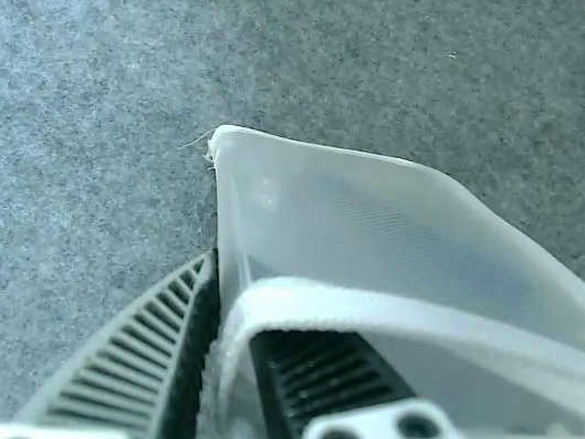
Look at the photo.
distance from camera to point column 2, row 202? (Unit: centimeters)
Looks like 27.1 centimeters.

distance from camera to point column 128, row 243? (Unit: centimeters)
Looks like 28.3 centimeters.

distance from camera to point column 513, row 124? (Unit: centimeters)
Looks like 36.3 centimeters.

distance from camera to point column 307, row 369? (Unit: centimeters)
Looks like 10.0 centimeters.

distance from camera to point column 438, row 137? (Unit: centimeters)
Looks like 34.6 centimeters.

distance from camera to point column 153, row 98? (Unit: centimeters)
Looks like 30.9 centimeters.

